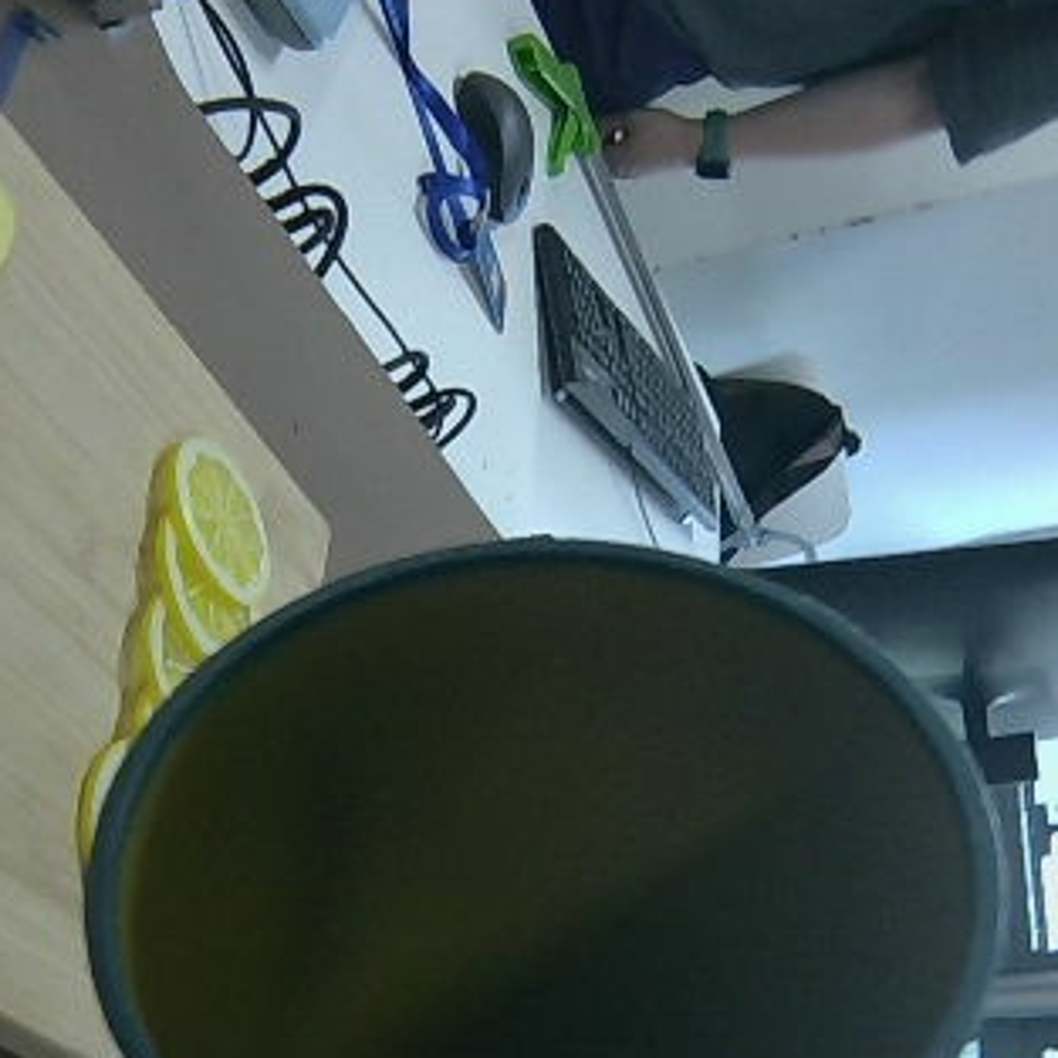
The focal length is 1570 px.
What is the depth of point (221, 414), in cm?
55.0
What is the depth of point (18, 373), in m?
0.446
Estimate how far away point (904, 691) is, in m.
0.144
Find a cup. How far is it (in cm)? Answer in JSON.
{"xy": [545, 883], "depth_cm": 18.1}
